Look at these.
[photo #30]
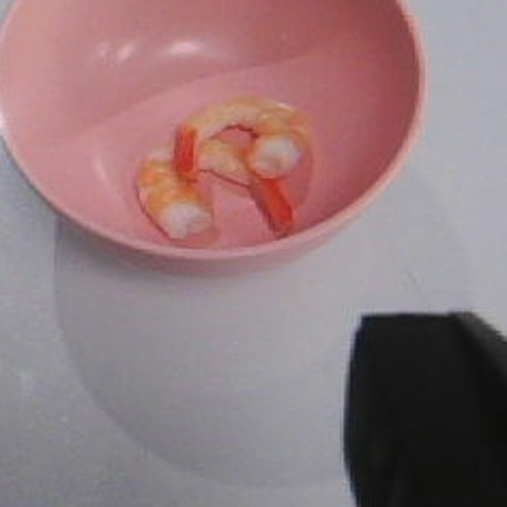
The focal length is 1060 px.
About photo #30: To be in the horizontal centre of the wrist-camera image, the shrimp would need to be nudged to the right.
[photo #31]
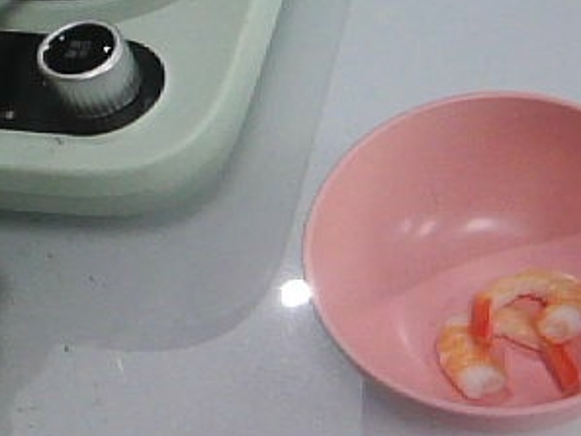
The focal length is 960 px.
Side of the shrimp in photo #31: right.
